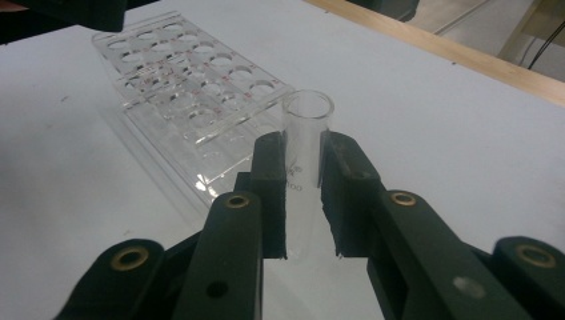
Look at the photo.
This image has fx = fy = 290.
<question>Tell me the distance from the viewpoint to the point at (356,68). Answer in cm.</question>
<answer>It's 34.2 centimeters away.</answer>
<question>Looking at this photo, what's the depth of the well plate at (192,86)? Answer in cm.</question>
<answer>Depth: 19.8 centimeters.</answer>
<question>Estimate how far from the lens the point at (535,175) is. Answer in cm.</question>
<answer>I'd estimate 24.5 centimeters.</answer>
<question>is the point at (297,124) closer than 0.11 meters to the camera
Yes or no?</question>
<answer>yes</answer>
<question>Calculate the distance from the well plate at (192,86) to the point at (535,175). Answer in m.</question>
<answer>Somewhere around 0.288 meters.</answer>
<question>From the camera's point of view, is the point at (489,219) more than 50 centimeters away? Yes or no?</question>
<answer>no</answer>
